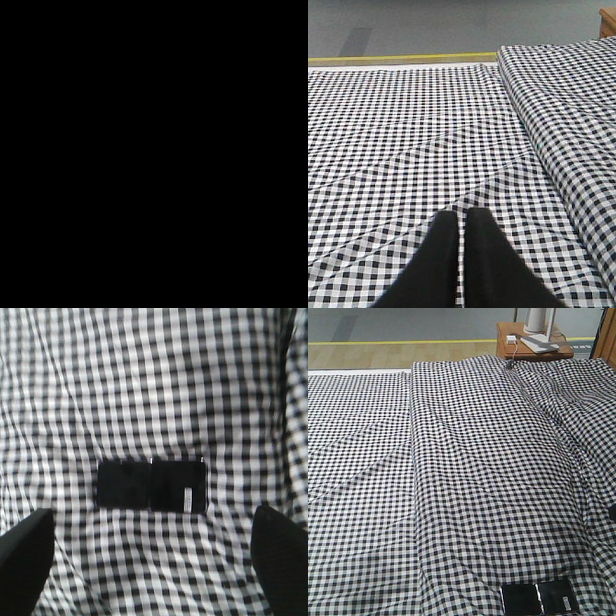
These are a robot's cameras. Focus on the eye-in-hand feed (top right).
Question: Farther one, the spot at <374, 182> or the spot at <549, 235>? Tell me briefly.
Answer: The spot at <374, 182>.

Question: Give me the depth of the spot at <607, 64>. Tell me briefly.
Answer: Around 121.4 cm.

Question: Is the spot at <373, 194> less than 200 cm away from where the picture was taken? True or false?
Answer: true

